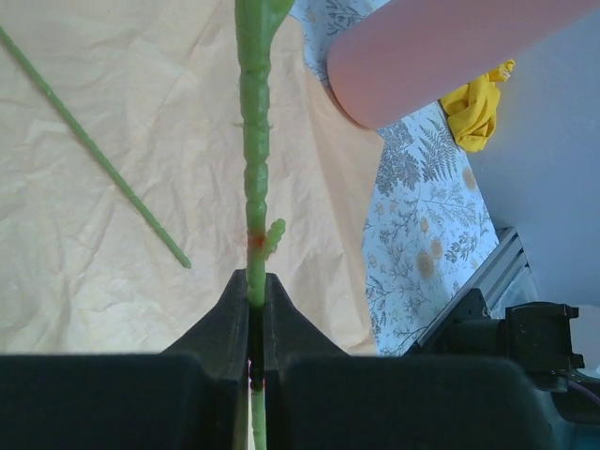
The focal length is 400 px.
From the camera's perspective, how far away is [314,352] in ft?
0.254

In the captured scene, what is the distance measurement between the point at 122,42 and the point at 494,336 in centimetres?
48.6

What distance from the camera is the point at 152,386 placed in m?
0.031

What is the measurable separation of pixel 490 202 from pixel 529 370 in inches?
16.02

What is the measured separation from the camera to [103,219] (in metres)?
0.271

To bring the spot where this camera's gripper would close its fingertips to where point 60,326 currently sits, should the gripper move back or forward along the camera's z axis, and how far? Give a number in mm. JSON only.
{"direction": "forward", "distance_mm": 89}

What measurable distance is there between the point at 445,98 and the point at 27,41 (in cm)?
56.8

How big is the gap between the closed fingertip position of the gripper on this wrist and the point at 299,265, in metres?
0.207

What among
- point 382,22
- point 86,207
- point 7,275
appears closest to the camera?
point 7,275

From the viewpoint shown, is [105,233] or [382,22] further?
[382,22]

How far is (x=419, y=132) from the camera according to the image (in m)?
0.598

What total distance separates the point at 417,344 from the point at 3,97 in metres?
0.470

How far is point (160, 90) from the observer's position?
32.3 centimetres

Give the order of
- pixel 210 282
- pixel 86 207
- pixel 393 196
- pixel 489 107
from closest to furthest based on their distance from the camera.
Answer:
pixel 86 207, pixel 210 282, pixel 393 196, pixel 489 107

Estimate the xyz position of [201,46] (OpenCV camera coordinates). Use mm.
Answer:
(-90, -161, 357)

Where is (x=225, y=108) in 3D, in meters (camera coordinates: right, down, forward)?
(-0.067, -0.104, 0.356)

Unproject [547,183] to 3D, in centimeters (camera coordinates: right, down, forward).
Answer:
(40.8, -6.9, 70.2)

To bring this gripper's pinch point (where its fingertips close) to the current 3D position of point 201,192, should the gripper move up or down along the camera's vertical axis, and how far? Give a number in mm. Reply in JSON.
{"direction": "up", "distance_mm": 47}

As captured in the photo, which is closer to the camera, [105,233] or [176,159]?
[105,233]

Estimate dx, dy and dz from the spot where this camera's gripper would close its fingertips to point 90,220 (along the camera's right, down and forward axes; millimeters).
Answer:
(-129, -23, 116)

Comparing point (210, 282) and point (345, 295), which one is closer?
point (210, 282)

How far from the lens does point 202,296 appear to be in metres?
0.311

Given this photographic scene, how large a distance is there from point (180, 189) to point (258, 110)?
0.811 feet

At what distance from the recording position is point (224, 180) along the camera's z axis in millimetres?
339

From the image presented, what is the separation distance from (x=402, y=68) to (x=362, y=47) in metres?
0.051

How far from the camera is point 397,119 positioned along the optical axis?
1.603ft

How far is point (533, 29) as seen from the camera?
36.3 cm
